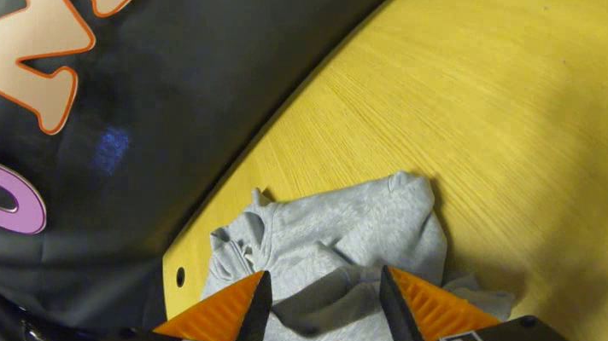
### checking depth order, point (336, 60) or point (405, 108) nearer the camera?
Point (405, 108)

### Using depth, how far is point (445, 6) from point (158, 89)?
~442 mm

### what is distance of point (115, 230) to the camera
~501 mm

